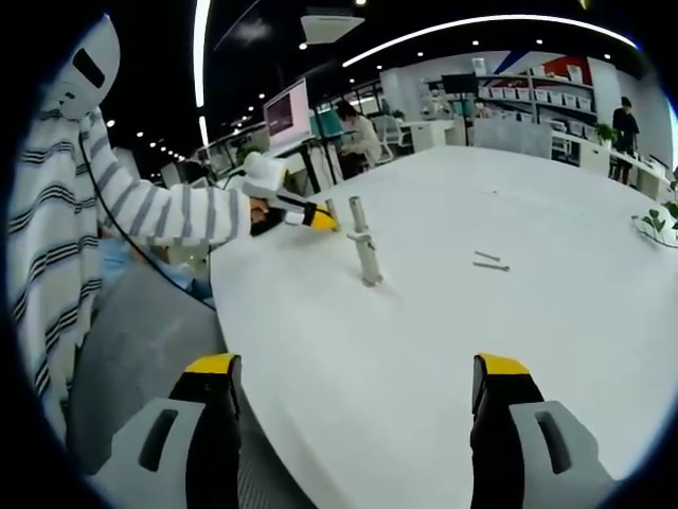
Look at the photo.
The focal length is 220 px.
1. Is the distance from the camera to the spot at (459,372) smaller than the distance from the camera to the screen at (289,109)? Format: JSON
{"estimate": true}
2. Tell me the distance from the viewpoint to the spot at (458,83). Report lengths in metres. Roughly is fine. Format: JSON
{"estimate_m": 2.48}
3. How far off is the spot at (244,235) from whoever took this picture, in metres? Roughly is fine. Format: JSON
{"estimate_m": 0.38}
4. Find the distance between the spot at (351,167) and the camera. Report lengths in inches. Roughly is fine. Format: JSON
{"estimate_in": 93}
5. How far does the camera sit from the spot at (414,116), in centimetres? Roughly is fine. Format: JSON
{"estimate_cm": 438}
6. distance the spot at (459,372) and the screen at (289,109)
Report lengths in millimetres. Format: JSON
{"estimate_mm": 957}
